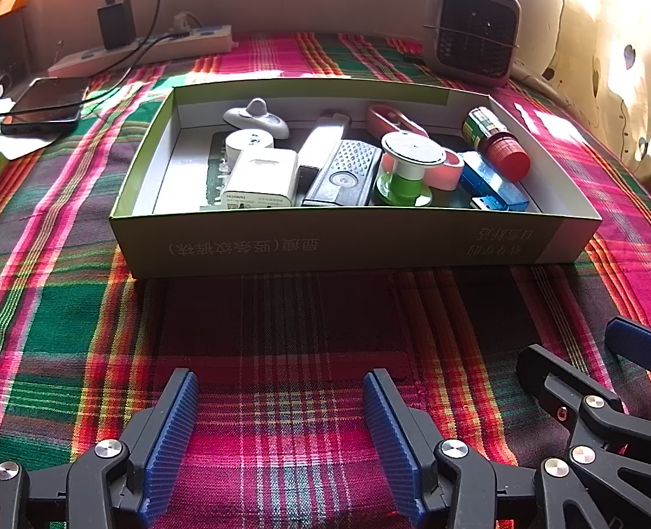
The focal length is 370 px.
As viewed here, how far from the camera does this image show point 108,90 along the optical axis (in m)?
0.290

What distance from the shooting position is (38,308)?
0.131 m

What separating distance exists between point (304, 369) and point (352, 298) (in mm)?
39

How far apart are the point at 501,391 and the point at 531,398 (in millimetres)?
16

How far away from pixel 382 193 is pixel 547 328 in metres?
0.110

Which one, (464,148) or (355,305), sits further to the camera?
(464,148)

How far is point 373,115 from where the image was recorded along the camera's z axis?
236mm

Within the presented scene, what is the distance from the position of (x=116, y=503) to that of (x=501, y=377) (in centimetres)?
14.1

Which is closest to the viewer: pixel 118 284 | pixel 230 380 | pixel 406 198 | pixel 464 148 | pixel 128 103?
pixel 230 380

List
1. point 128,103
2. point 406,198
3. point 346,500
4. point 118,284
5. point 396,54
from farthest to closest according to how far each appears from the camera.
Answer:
point 396,54 > point 128,103 > point 406,198 > point 118,284 > point 346,500

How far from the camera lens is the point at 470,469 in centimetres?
6.9

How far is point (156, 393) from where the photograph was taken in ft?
0.379

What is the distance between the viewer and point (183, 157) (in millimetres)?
214

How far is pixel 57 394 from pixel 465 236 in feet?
0.600

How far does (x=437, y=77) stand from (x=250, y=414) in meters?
0.425

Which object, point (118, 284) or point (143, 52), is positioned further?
point (143, 52)

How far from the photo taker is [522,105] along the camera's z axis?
0.378 metres

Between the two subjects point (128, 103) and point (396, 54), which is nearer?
point (128, 103)

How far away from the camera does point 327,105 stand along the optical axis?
0.246 meters

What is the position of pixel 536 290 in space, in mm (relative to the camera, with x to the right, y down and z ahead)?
(112, 12, 168)

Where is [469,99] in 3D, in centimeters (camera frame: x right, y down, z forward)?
(11.8, -13.0, 25.4)

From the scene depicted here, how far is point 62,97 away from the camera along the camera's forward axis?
268 millimetres

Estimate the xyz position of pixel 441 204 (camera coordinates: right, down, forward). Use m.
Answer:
(0.068, -0.035, 0.204)
